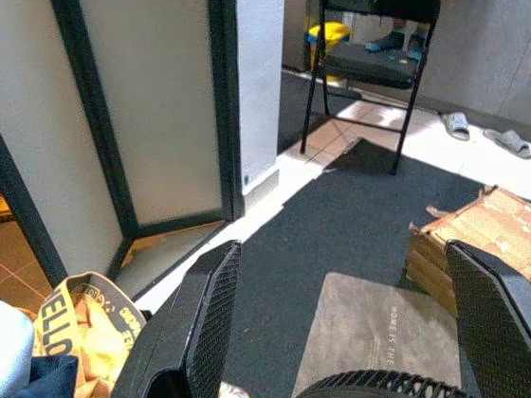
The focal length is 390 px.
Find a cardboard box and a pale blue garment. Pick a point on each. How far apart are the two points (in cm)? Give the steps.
Cardboard box: at (500, 223), depth ≈ 100.6 cm
Pale blue garment: at (15, 325), depth ≈ 22.0 cm
Gap across the image ≈ 67.9 cm
Depth gap = 100.6 - 22.0 = 78.6 cm
Distance = sqrt(gap across the image^2 + depth gap^2) = sqrt(67.9^2 + 78.6^2) = 103.9 cm
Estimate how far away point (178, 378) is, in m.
0.07
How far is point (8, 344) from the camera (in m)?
0.21
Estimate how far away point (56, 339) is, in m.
0.31
